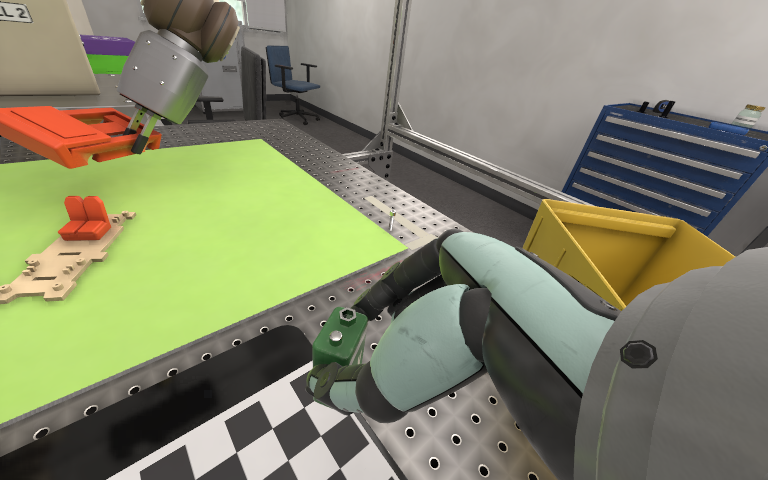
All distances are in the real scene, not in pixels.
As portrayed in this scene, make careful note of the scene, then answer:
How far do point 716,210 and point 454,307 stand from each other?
79.49 inches

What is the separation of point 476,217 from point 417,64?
1.684 m

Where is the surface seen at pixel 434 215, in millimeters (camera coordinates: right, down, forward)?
(87, -42, 526)

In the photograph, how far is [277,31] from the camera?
456.6 centimetres

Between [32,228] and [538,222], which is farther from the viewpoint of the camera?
[32,228]

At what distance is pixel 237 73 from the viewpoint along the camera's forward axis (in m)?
3.924

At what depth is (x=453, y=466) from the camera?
21.9cm

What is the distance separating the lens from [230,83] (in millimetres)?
3930

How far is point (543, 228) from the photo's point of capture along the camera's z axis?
31.0cm

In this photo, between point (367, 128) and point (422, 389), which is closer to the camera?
point (422, 389)

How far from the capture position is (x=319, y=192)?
21.06 inches

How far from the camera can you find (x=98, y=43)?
142.1 cm

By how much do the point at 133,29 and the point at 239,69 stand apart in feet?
3.897

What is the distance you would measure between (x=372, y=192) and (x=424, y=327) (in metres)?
0.507

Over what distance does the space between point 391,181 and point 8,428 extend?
2.767m

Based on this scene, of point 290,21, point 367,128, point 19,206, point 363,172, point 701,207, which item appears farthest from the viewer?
point 290,21

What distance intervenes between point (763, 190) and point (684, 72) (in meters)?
0.741

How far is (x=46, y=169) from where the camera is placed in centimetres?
48.8

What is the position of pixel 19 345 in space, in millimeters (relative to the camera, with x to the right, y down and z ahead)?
(-298, 86, 248)

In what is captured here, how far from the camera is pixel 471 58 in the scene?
2.562 m

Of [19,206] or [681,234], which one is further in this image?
[19,206]

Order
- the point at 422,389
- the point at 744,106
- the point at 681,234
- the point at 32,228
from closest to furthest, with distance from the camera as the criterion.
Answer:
the point at 422,389
the point at 681,234
the point at 32,228
the point at 744,106

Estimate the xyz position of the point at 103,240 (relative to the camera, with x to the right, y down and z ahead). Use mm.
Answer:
(-330, 1, 358)
